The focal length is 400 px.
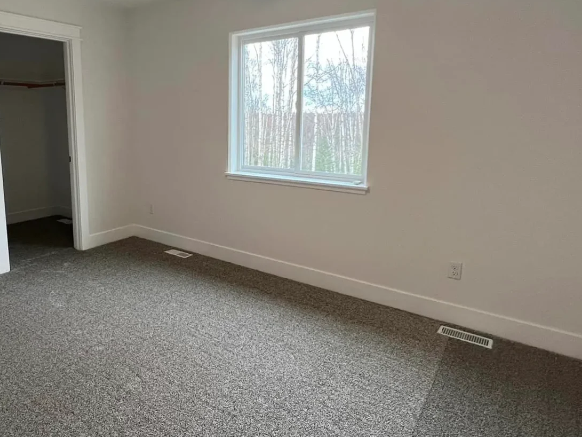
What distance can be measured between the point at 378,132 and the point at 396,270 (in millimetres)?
1000

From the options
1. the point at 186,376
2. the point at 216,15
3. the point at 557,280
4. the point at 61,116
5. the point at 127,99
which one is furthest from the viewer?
the point at 61,116

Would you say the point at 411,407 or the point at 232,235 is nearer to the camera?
the point at 411,407

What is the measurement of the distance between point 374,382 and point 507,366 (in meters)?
0.78

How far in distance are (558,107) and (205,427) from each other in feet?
8.18

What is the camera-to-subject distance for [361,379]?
2.31 meters

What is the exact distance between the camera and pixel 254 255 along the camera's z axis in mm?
3725

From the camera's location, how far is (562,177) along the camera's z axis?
8.43 feet

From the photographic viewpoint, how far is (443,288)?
302 cm

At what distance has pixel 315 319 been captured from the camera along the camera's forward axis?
290cm

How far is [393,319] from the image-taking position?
301 cm

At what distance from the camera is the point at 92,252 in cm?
382

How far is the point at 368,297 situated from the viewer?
327 cm

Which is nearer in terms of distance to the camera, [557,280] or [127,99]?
[557,280]

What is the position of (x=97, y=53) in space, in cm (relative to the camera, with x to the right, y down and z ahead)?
(-199, -171, 363)

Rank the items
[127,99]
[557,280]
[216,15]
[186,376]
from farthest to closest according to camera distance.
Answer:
[127,99] → [216,15] → [557,280] → [186,376]

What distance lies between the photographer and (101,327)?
8.21 feet

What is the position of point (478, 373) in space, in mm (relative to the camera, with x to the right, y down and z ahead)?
(947, 804, 2474)

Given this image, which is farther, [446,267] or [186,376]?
[446,267]

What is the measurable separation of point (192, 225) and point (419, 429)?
270cm

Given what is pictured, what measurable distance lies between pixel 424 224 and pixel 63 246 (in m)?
3.47

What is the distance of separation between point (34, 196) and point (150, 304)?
339 centimetres

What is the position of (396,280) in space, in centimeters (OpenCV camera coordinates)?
(71, 42, 315)
